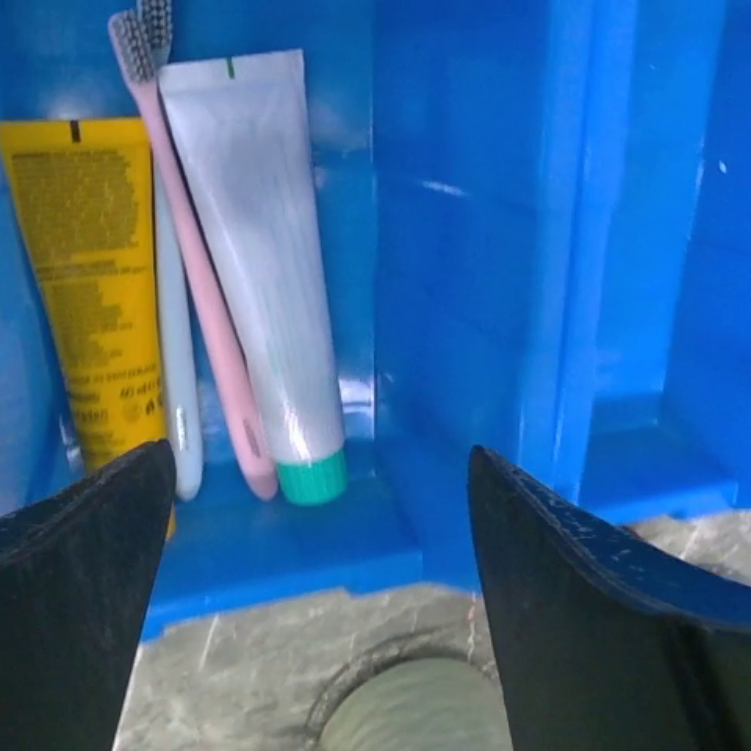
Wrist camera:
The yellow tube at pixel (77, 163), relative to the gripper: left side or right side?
left
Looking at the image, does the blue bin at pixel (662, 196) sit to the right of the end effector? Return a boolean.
true
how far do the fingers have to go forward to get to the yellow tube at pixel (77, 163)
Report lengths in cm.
10.7 cm
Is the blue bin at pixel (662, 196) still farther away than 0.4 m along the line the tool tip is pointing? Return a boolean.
false
